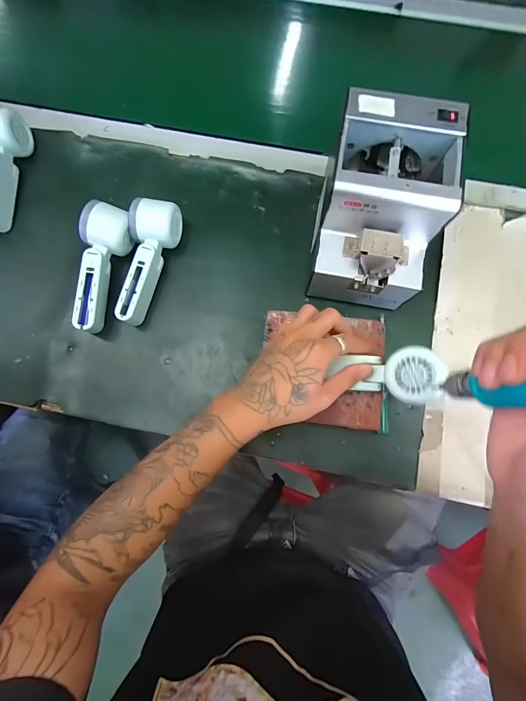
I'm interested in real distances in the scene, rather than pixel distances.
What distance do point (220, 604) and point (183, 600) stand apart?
4.9cm

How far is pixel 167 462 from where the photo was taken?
1.004ft

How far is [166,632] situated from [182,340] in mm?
364

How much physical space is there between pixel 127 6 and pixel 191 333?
1.89 metres

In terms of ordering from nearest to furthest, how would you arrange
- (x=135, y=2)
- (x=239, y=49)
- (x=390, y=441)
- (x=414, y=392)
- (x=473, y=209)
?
1. (x=414, y=392)
2. (x=390, y=441)
3. (x=473, y=209)
4. (x=135, y=2)
5. (x=239, y=49)

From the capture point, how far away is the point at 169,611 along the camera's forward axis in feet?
1.35

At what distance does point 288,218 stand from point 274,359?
0.25 m

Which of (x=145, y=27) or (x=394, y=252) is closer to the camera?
(x=394, y=252)

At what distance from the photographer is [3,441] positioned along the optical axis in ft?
1.93

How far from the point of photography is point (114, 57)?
1.54 metres

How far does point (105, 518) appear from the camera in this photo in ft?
0.96

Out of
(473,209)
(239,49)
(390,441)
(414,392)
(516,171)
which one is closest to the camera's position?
(414,392)

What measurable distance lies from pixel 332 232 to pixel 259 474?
1.424 feet

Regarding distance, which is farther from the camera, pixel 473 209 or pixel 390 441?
pixel 473 209

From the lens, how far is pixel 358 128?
33.9 cm

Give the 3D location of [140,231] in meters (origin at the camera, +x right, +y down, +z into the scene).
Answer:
(-0.160, -0.155, 0.417)

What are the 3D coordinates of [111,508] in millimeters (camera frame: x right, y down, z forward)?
(-141, 147, 297)

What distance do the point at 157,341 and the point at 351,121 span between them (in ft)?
1.12

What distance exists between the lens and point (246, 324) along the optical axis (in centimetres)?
44.0

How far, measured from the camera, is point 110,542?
0.29 m

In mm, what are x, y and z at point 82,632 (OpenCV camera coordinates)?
(-144, 225, 255)

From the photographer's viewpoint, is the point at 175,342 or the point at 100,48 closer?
the point at 175,342

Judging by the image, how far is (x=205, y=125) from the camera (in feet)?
6.10
